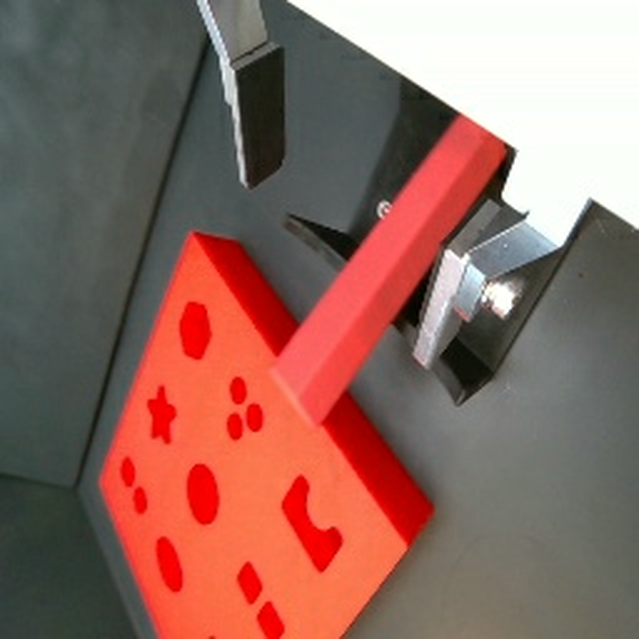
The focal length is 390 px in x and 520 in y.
What's the distance to the surface at (323, 380) from the camera position? (in centimeters) Answer in a sentence. The surface at (323, 380) sits 17.1 cm from the camera.
The surface at (163, 205) closer than 90 cm to the lens? Yes or no? Yes
Depth of the surface at (23, 123) from the viewer? (in centimeters) Answer in a sentence. The range from the camera to the surface at (23, 123) is 36.0 cm.
What's the length of the vector from the surface at (323, 380) to the surface at (163, 205)? (in centimeters) Answer in a sentence. In the real scene, the surface at (323, 380) and the surface at (163, 205) are separated by 30.4 cm, point to point.
Depth reading at the surface at (233, 552)? (in centimeters) Answer in a sentence. Seen from the camera, the surface at (233, 552) lies at a depth of 28.4 cm.
The surface at (88, 617) is how far from the camera? (in centimeters) Answer in a sentence. The distance from the camera to the surface at (88, 617) comes out to 43.5 cm.
Which sits closer to the camera, the surface at (58, 83) or the surface at (435, 580), in this frame? Answer in a sentence. Between the surface at (435, 580) and the surface at (58, 83), the nearer to the camera turns out to be the surface at (435, 580).
